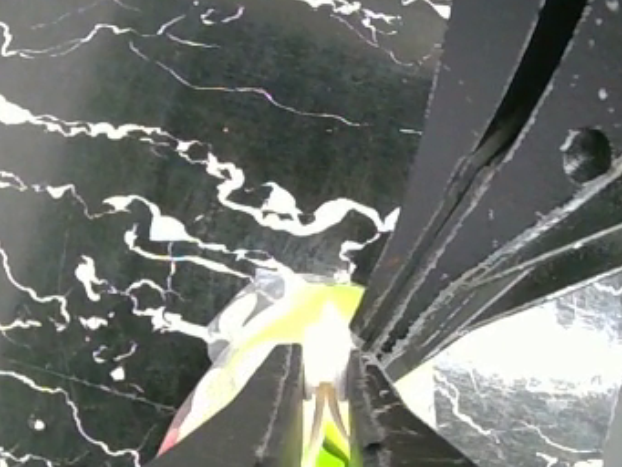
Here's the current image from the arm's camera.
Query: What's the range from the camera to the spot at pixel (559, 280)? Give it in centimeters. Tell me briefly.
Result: I'd estimate 16 cm.
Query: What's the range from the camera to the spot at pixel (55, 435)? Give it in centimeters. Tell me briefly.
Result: I'd estimate 37 cm.
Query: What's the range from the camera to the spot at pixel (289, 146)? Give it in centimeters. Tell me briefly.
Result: I'd estimate 38 cm.
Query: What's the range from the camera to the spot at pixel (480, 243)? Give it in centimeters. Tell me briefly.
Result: I'd estimate 13 cm.
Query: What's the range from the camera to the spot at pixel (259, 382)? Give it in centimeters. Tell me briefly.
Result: I'd estimate 12 cm.
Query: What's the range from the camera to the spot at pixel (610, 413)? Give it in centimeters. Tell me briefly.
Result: I'd estimate 36 cm.
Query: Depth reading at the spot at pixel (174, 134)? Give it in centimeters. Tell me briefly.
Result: 39 cm, roughly.
